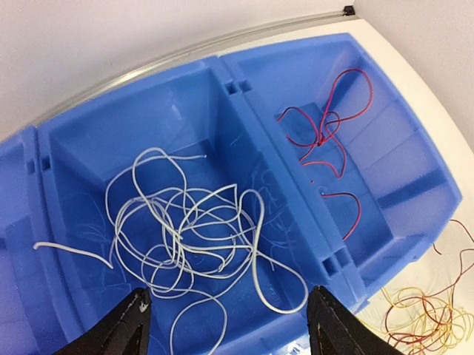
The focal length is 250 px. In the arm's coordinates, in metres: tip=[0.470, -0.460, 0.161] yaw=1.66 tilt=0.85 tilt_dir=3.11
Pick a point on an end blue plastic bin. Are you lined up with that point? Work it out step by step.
End blue plastic bin: at (398, 177)
Going straight down, the gripper lands at: (209, 287)
Error right in the image ≈ 0.189 m
Error up in the image ≈ 0.097 m
Image right, in the arm's axes = (cos(yaw), sin(yaw)) = (cos(1.66), sin(1.66)) = (-0.089, 0.996)
Image up, in the arm's axes = (-sin(yaw), cos(yaw)) = (-0.996, -0.089)
Move = error right · image right + error up · image up = 0.189 · (-0.089, 0.996) + 0.097 · (-0.996, -0.089) = (-0.113, 0.180) m
Goal = tip + move = (0.470, -0.460) + (-0.113, 0.180) = (0.357, -0.280) m
Length of the move = √((-0.113)² + 0.180²) = 0.213 m
Lined up (within 0.02 m)? 0.213 ≥ 0.02, so no
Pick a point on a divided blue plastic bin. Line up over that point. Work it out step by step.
Divided blue plastic bin: at (216, 107)
Going straight down, the gripper lands at: (209, 287)
Error right in the image ≈ -0.002 m
Error up in the image ≈ 0.141 m
Image right, in the arm's axes = (cos(yaw), sin(yaw)) = (cos(1.66), sin(1.66)) = (-0.089, 0.996)
Image up, in the arm's axes = (-sin(yaw), cos(yaw)) = (-0.996, -0.089)
Move = error right · image right + error up · image up = -0.002 · (-0.089, 0.996) + 0.141 · (-0.996, -0.089) = (-0.140, -0.015) m
Goal = tip + move = (0.470, -0.460) + (-0.140, -0.015) = (0.330, -0.475) m
Length of the move = √((-0.140)² + (-0.015)²) = 0.141 m
Already lined up (within 0.02 m)? 0.141 ≥ 0.02, so no
